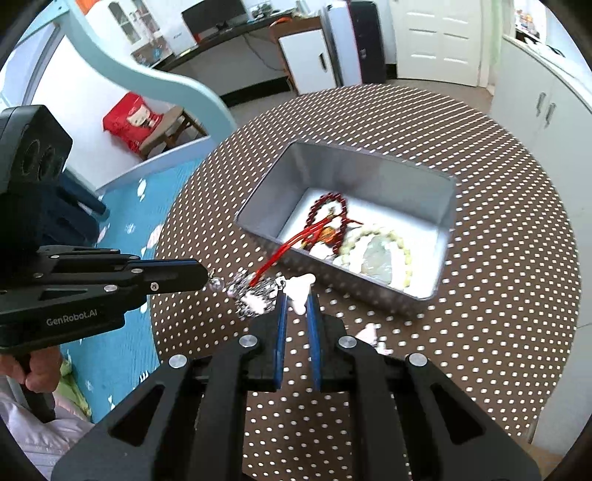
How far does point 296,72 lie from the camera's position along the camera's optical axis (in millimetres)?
1141

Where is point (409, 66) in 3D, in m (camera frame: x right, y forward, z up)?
(0.928, 1.295, 1.459)

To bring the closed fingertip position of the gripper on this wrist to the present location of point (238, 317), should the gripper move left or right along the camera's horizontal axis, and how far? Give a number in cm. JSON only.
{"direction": "left", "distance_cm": 5.7}

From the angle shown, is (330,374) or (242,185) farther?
(242,185)

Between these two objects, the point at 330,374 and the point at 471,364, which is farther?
the point at 471,364

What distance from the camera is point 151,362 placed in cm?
50.4

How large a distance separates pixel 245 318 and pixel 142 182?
3.381 ft

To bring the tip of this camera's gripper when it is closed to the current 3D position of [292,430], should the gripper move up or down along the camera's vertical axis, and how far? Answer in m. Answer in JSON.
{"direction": "down", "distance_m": 0.123}

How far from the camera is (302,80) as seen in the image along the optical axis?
3.926 feet

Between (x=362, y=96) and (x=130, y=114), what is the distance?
163.9 cm

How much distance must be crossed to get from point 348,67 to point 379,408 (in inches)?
66.88

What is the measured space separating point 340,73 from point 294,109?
1.286 m

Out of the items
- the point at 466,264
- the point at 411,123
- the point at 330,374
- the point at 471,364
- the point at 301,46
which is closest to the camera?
the point at 330,374

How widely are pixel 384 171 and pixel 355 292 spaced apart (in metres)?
0.099

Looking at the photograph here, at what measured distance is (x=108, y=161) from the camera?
1084 mm

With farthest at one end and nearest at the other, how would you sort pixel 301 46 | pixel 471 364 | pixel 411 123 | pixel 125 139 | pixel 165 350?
pixel 125 139 → pixel 301 46 → pixel 411 123 → pixel 165 350 → pixel 471 364

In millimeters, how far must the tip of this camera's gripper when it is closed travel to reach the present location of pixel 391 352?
94

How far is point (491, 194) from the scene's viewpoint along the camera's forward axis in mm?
182

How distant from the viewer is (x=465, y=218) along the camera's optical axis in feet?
0.599

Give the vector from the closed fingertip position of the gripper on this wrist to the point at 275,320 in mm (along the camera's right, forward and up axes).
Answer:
(-10, -35, 3)

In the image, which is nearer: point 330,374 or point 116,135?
point 330,374

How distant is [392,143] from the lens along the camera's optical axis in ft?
0.823

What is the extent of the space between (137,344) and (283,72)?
7.037 feet

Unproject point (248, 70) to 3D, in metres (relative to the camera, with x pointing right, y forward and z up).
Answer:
(-0.436, 1.598, 1.553)

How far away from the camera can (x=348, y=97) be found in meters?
0.322

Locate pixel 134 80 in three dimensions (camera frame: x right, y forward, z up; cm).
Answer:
(-49.3, 42.5, 49.3)

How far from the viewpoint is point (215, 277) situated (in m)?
0.240
